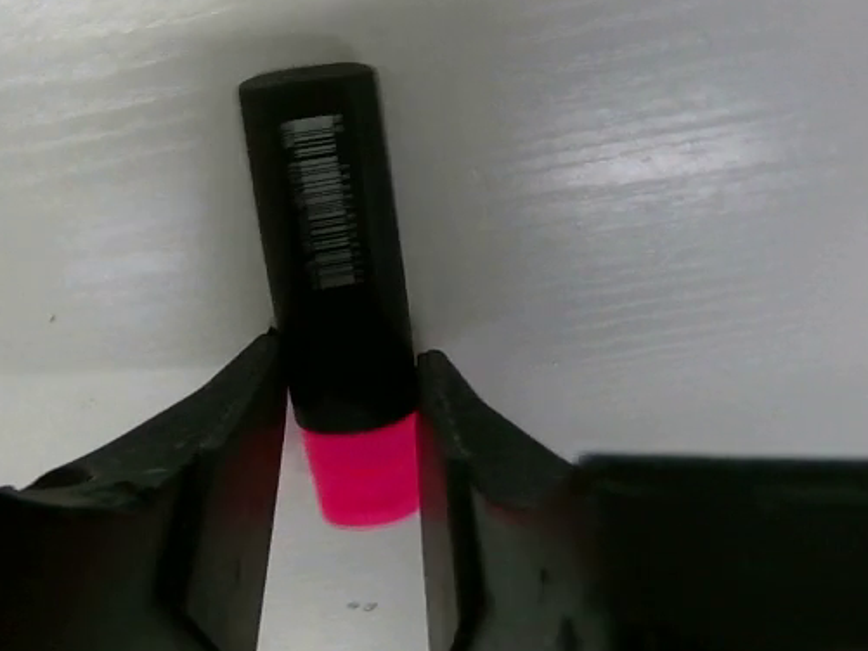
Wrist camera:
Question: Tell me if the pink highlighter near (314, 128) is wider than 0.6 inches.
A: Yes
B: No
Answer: A

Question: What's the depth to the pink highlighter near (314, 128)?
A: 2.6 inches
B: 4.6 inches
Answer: B

